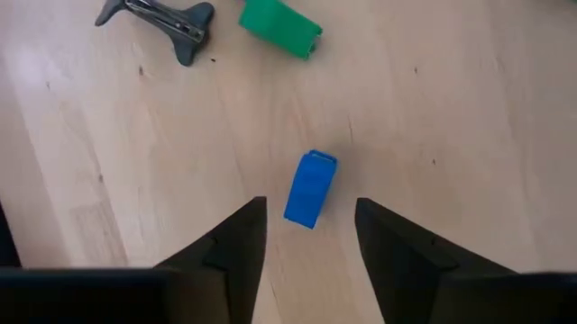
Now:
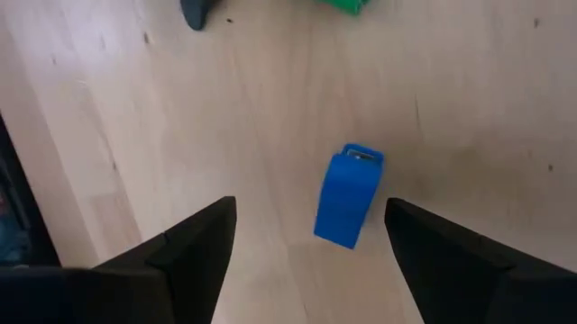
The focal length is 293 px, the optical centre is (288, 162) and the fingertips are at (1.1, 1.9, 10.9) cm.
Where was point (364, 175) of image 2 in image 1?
[324, 171]
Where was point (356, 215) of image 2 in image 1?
[317, 202]
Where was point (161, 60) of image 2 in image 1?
[154, 89]
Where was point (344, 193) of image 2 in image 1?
[310, 185]
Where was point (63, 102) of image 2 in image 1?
[52, 121]
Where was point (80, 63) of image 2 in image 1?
[75, 88]
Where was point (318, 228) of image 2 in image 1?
[287, 212]
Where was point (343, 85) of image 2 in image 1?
[299, 109]
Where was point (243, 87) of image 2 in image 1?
[223, 110]
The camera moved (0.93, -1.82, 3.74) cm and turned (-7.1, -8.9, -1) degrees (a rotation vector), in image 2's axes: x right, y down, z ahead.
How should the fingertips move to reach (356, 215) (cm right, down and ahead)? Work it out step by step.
In image 1: (317, 202)
Lens distortion: small
Corrected for the turn = (317, 202) rotated by (7.1, 8.9, 1) degrees = (363, 167)
Parallax in y = 167 - 215 = -48 px
Pixels from centre = 167 - 162 = 5 px
Depth = (focal length * move down - pixels from centre * move ahead) / parallax = (293 * (-1.82) - 5 * 3.74) / (-48) = (-533.26 - 18.7) / (-48) = -551.96 / (-48) = 11.5 cm
Right of the camera = (x - centre x) * depth / focal length = (356 - 288) * 11.5 / 293 = 2.7 cm
Down from the camera = (y - centre y) * depth / focal length = (215 - 162) * 11.5 / 293 = 2.1 cm
Offset = (right, down, depth) - fingertips = (2.7, 2.1, 11.5) - (1.1, 1.9, 10.9) = (1.6, 0.2, 0.6) cm
Is that point where the fingertips would close? yes
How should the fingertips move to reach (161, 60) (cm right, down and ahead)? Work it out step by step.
In image 1: (154, 89)
Lens distortion: small
Corrected for the turn = (154, 89) rotated by (7.1, 8.9, 1) degrees = (203, 52)
Parallax in x = 203 - 161 = 42 px
Pixels from centre = 203 - 288 = -85 px
Depth = (focal length * move right - pixels from centre * move ahead) / parallax = (293 * 0.93 - (-85) * 3.74) / 42 = (272.49 - (-317.9)) / 42 = 590.39 / 42 = 14.1 cm
Right of the camera = (x - centre x) * depth / focal length = (161 - 288) * 14.1 / 293 = -6.1 cm
Down from the camera = (y - centre y) * depth / focal length = (60 - 162) * 14.1 / 293 = -4.9 cm
Offset = (right, down, depth) - fingertips = (-6.1, -4.9, 14.1) - (1.1, 1.9, 10.9) = (-7.2, -6.8, 3.2) cm
Is that point where the fingertips would close? no
